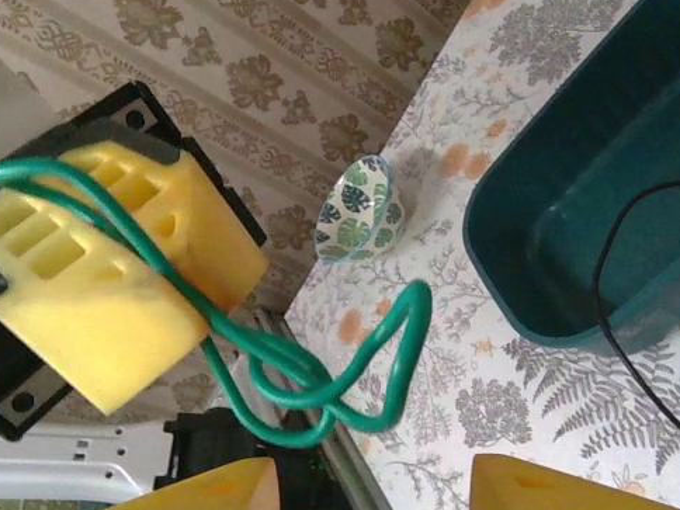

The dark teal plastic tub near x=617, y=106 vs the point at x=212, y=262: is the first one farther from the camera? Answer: Yes.
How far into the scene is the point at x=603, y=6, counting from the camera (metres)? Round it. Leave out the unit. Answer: 0.46
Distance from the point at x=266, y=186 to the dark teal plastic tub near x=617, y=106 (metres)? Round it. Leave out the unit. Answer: 0.46
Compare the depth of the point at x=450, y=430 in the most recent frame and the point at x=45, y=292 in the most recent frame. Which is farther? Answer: point at x=450, y=430 in the most recent frame
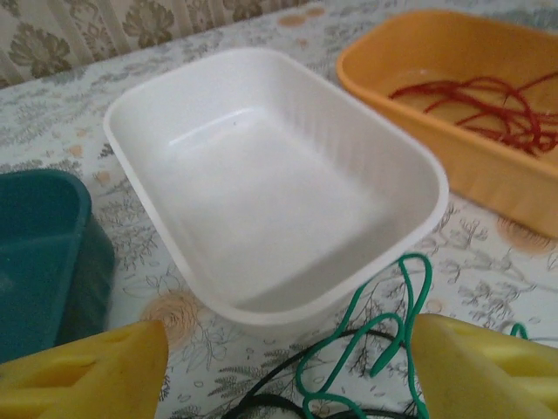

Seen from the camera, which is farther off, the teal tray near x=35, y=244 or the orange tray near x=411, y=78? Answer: orange tray
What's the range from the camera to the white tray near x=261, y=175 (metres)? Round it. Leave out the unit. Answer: 0.30
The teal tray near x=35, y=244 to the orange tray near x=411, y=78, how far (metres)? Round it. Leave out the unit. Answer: 0.38
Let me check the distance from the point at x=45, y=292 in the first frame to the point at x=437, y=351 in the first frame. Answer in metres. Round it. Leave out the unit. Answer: 0.39
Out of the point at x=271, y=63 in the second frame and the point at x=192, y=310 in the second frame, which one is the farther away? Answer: point at x=271, y=63 in the second frame
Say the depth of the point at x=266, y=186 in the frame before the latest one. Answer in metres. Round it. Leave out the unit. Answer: 0.73
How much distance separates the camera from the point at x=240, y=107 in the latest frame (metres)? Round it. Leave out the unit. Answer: 0.34
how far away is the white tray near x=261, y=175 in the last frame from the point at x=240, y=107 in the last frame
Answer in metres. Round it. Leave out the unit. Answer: 0.09
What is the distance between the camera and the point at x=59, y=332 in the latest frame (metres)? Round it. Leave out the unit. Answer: 0.16
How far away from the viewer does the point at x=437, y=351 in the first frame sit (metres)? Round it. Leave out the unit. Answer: 0.46
